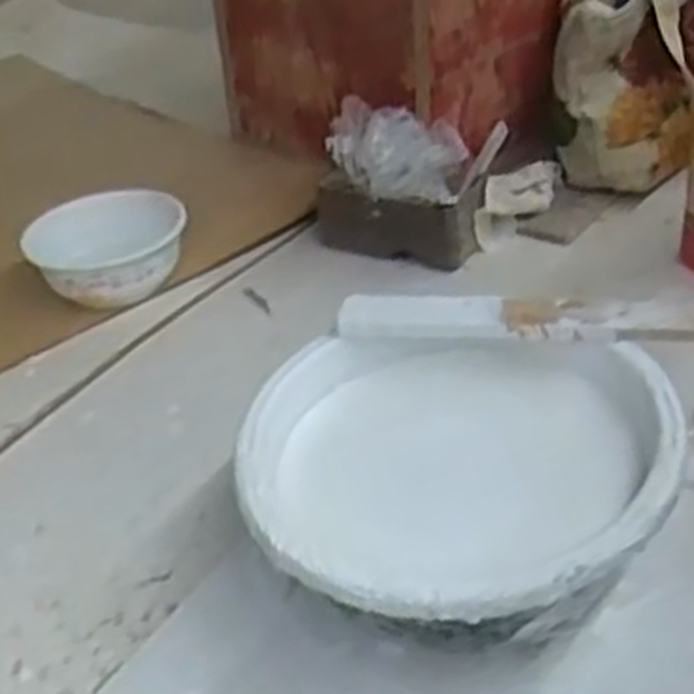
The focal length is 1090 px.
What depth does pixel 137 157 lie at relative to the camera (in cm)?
103.4

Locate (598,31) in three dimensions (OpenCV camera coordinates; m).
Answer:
(0.194, -0.244, 0.814)

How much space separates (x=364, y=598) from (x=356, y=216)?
0.43 meters

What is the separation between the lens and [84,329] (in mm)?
803

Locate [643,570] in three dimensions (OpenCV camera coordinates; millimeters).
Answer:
(153, 114, 557)

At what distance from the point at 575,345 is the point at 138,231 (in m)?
0.37

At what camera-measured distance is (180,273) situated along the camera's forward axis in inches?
33.35

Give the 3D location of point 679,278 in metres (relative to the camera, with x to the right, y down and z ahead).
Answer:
(0.248, -0.051, 0.794)

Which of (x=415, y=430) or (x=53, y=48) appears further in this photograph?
(x=53, y=48)

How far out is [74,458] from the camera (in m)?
0.69

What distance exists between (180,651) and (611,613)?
0.712 feet

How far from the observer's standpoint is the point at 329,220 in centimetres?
87.1

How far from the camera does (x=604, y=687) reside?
0.51 m

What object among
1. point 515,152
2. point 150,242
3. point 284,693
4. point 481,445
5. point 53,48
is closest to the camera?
point 284,693

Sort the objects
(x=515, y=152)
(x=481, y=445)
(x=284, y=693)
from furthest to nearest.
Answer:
(x=515, y=152) → (x=481, y=445) → (x=284, y=693)

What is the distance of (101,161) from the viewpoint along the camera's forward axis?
1035 millimetres

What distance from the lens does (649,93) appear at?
0.88 metres

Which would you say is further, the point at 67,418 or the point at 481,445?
the point at 67,418

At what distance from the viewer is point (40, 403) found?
72.9cm

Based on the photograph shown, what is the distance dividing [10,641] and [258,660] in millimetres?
136

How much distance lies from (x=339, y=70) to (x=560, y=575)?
560mm

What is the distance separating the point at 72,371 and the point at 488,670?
371 millimetres

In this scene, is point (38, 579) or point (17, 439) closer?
point (38, 579)
